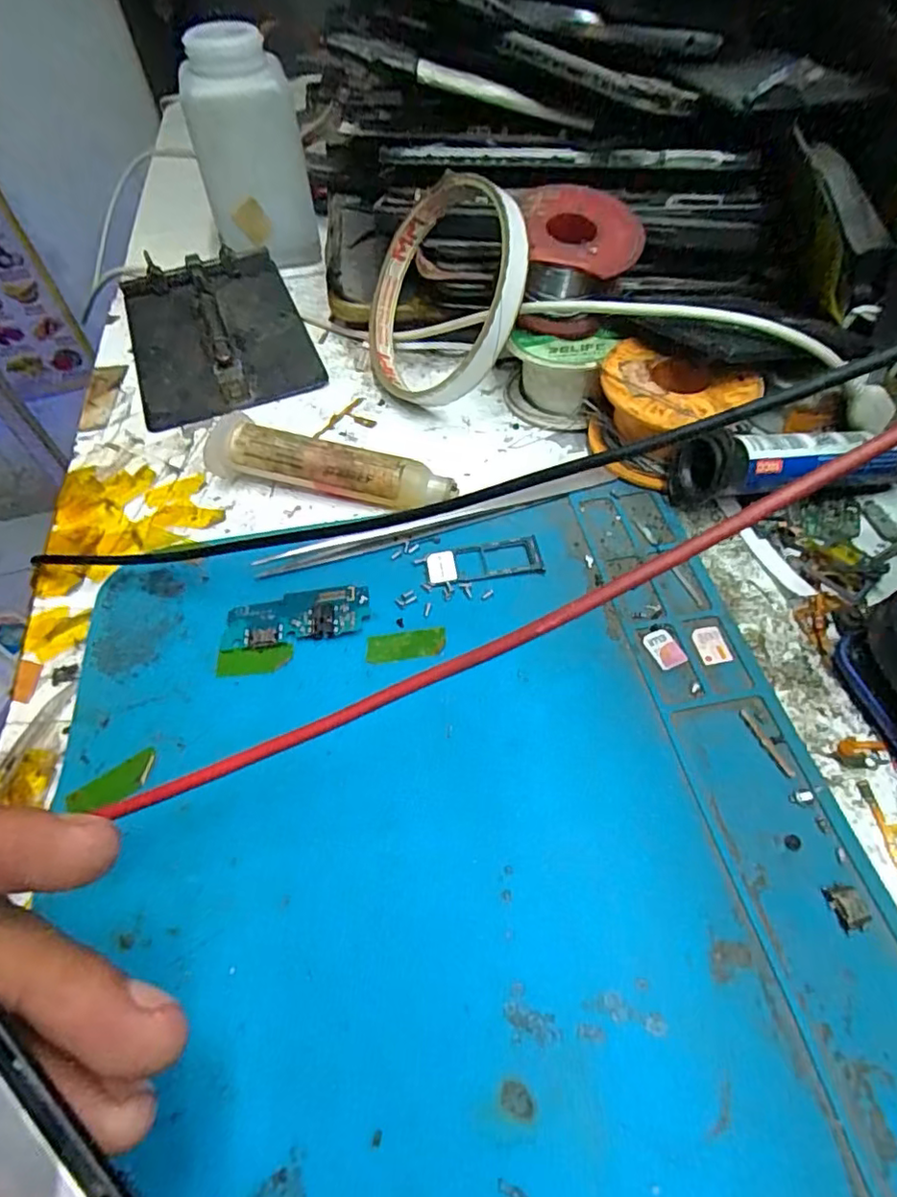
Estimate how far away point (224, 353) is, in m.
0.283
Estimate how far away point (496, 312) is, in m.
0.232
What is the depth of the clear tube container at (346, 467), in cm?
21.9
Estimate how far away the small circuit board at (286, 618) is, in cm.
19.0
